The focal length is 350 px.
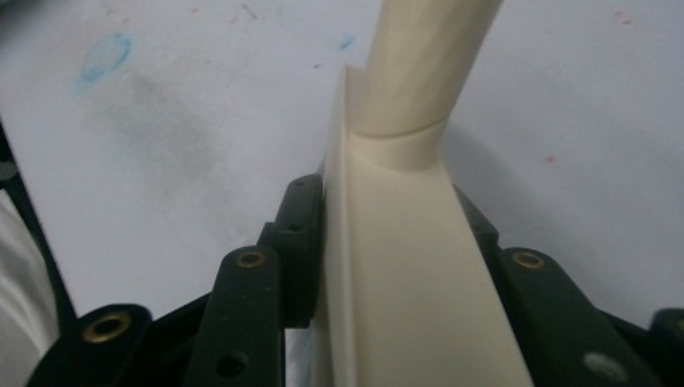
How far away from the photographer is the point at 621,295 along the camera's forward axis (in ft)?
0.428

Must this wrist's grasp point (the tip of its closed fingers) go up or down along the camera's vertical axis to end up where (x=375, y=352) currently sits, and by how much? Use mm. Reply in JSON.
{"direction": "down", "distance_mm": 21}

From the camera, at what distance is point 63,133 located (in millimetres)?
267

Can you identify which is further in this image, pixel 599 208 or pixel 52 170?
pixel 52 170

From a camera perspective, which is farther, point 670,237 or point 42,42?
point 42,42

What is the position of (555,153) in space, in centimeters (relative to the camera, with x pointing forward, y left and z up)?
(15.5, -9.5, 1.7)

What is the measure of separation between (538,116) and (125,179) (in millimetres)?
244

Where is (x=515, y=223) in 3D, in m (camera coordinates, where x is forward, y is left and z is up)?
(0.150, -0.075, -0.013)

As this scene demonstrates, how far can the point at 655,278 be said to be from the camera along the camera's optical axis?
129 mm

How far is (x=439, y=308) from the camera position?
6.5cm

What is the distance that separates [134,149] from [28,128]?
4.96 inches

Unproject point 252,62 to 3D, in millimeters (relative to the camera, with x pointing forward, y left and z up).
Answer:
(230, 58, 86)

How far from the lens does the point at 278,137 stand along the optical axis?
203mm

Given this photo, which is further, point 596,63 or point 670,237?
point 596,63

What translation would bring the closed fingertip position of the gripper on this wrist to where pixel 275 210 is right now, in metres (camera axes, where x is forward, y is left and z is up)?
(0.073, 0.044, -0.003)

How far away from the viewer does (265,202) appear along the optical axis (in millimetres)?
190

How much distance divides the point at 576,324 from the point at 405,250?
1.27 inches

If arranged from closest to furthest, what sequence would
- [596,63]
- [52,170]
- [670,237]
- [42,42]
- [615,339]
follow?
[615,339]
[670,237]
[596,63]
[52,170]
[42,42]

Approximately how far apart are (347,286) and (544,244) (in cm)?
11.1

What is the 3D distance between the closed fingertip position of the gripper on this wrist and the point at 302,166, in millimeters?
86

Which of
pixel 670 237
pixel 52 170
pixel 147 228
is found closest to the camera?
pixel 670 237

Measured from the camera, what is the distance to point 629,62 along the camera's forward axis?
0.158 meters

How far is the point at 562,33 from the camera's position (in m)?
0.173

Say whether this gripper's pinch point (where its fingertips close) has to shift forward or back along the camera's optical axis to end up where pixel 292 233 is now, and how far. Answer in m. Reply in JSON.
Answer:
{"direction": "back", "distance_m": 0.031}

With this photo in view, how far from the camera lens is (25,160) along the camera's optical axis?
0.270 meters

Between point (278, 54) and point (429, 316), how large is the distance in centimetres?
20.5

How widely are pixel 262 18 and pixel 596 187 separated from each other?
222mm
